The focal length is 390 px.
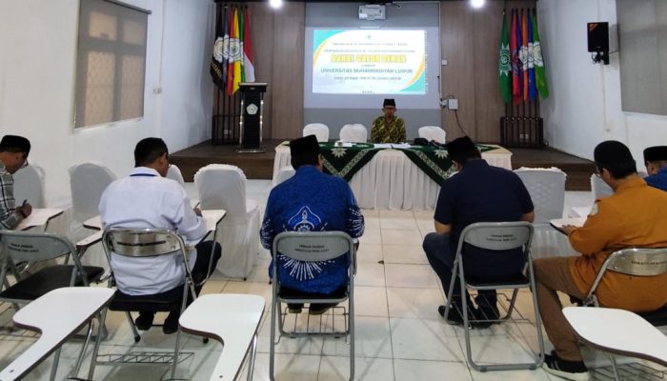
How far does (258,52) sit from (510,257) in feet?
23.8

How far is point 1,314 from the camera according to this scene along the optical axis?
2352 millimetres

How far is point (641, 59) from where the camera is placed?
15.4 feet

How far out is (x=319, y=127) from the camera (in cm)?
563

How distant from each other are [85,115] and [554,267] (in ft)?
15.0

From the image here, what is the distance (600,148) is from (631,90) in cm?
434

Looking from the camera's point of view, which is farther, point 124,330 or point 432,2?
point 432,2

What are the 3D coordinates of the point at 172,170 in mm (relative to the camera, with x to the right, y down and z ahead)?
(-1124, -137, 2736)

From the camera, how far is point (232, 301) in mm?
1355

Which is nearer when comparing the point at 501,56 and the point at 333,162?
the point at 333,162

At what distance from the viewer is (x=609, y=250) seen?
1.68 meters

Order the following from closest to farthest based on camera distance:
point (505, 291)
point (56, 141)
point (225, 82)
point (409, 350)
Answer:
point (409, 350)
point (505, 291)
point (56, 141)
point (225, 82)

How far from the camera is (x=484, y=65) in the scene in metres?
7.78

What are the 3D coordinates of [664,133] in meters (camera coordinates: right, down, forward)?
(3.73, -0.64, 4.40)

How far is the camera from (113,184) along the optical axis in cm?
178

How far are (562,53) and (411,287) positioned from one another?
6.07 metres

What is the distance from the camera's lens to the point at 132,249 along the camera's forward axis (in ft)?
5.50

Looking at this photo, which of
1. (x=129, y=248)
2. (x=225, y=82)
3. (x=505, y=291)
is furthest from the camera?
(x=225, y=82)

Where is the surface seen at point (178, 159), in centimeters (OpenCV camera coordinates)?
(-243, -49, 613)

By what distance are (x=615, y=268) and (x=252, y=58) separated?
24.3ft

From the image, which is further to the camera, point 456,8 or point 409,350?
point 456,8

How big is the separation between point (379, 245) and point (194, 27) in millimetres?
5648

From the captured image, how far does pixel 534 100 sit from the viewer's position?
7758mm
